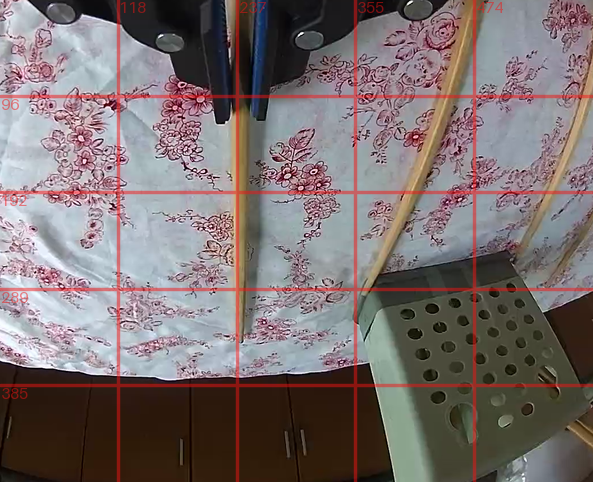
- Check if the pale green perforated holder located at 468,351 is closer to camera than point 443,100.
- no
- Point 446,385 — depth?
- approx. 6.9 in
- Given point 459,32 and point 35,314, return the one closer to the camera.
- point 459,32
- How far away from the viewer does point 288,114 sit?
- approx. 5.2 in
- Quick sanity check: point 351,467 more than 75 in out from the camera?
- no
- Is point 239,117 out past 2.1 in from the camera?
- yes
